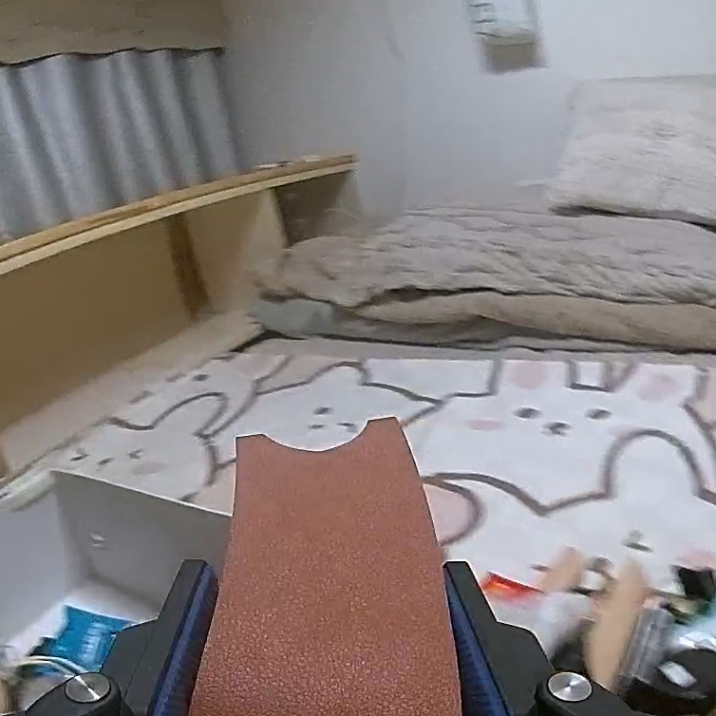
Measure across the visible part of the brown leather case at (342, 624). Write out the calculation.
True span ≈ 4.1 cm
Endpoints: (213, 613), (451, 635)
Span in the image = √((451 − 213)² + (635 − 613)²) = 239 px
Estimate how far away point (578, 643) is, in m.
0.332
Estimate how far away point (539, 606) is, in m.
0.328
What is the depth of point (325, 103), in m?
1.291
